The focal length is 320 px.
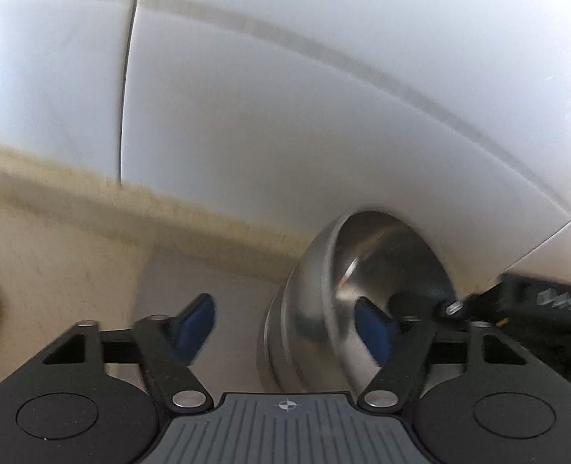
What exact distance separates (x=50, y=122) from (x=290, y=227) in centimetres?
19.4

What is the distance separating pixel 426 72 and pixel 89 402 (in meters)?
0.18

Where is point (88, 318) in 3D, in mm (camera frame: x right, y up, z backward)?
(-135, -59, -190)

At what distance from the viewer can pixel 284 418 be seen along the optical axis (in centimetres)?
5.6

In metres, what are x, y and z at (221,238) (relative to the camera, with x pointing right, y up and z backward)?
(-0.047, -0.004, -0.233)

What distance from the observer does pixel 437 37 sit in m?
0.12

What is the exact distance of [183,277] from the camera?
0.772 feet

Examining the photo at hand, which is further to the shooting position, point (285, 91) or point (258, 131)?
point (258, 131)

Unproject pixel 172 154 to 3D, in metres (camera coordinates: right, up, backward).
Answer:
(-0.071, 0.049, -0.194)

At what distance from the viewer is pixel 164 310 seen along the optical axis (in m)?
0.21

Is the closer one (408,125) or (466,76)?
(466,76)

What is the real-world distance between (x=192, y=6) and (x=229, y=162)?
0.326 feet

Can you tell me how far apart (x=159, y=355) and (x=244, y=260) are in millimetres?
174

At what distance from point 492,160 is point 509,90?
2.07 inches

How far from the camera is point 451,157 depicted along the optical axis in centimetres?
17.8

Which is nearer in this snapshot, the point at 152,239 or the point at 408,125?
the point at 408,125

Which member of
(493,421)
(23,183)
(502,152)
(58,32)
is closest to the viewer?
(493,421)

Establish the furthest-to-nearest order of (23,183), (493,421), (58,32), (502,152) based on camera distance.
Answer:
1. (23,183)
2. (502,152)
3. (58,32)
4. (493,421)

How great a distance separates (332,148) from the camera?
18.4cm

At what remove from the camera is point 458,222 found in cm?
22.5

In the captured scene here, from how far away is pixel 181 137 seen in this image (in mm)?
183

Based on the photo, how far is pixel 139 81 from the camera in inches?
5.97

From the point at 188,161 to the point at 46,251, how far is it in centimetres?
13.3
